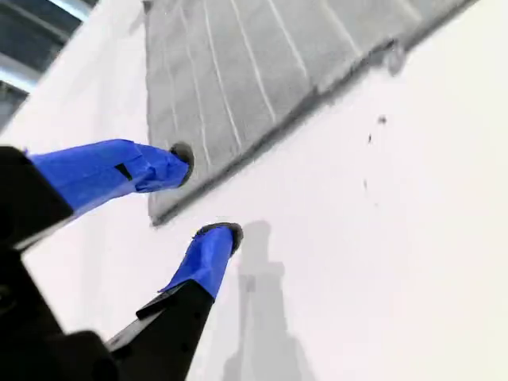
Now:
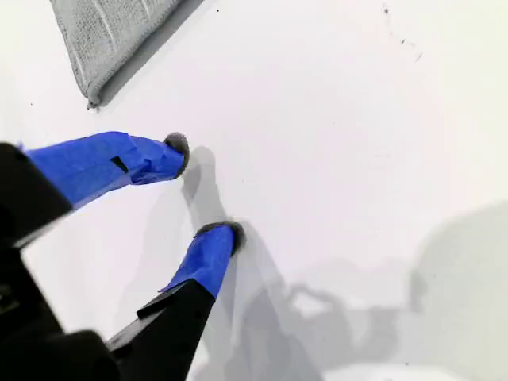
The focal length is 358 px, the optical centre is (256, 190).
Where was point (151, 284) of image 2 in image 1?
hidden
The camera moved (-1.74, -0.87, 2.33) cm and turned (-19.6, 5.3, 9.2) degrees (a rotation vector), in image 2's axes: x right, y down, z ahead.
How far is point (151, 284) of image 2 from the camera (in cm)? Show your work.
In image 1: hidden, so can't triangulate
Estimated depth ~ 14.2 cm
